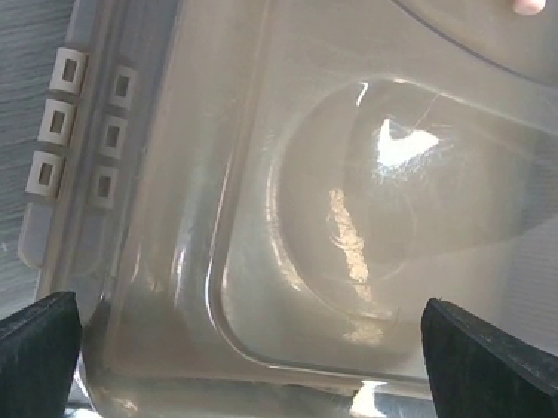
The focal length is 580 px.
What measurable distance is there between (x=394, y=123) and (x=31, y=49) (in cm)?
22.4

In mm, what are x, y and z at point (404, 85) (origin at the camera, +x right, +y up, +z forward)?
(37, 36, 176)

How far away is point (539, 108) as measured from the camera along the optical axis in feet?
0.64

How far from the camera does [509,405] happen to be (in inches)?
3.88

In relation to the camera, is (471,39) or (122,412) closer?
(122,412)

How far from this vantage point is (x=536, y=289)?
0.629ft

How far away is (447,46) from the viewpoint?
181 mm

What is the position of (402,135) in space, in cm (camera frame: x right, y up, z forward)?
(3.7, 2.2, 17.5)

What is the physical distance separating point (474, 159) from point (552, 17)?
0.05 meters

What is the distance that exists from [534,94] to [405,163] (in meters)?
0.05

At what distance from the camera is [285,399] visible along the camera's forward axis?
5.66 inches

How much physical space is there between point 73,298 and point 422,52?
0.12 m

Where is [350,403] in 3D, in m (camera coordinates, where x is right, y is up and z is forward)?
(0.019, -0.051, 0.149)

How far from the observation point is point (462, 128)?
185 millimetres

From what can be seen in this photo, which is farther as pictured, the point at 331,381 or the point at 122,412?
the point at 331,381

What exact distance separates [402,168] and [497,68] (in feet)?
0.15

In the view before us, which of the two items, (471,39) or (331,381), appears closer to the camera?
(331,381)

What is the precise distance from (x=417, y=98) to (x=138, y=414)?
0.390ft

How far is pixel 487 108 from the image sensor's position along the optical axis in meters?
0.19

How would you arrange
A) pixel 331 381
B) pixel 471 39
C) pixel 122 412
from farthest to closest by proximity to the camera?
pixel 471 39
pixel 331 381
pixel 122 412

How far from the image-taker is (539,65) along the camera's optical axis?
19.2 cm

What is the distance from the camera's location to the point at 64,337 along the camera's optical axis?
0.13 metres

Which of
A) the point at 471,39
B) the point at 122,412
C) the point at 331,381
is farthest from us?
the point at 471,39
